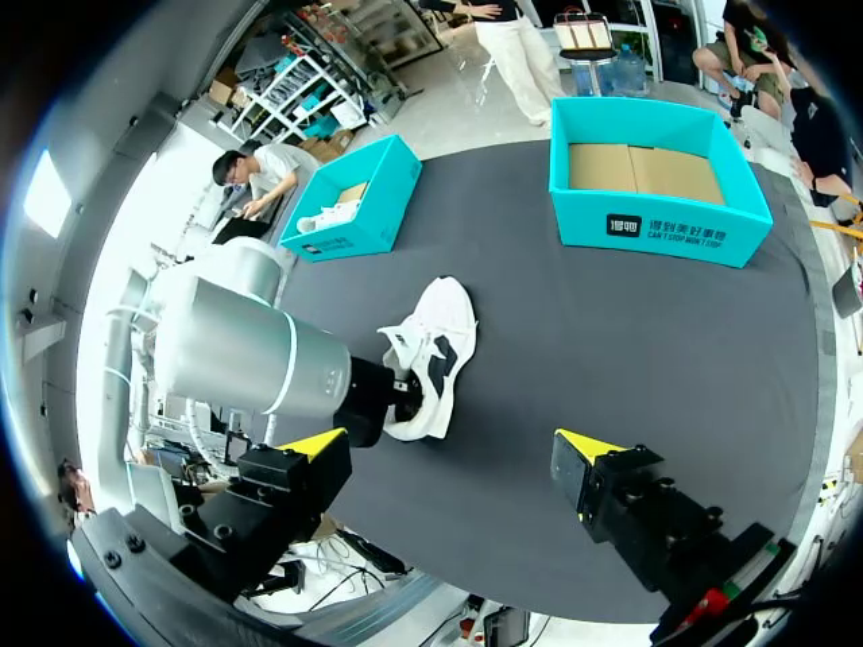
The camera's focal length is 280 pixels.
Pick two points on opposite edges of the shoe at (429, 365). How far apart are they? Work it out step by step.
Physical size ≈ 26.0 cm
Opposite edges: (426, 288), (432, 436)
Size in the image = √((432 - 426)² + (436 - 288)²) = 148 px
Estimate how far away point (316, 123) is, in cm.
276.3
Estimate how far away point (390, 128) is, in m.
2.517
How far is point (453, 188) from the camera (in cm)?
63.1
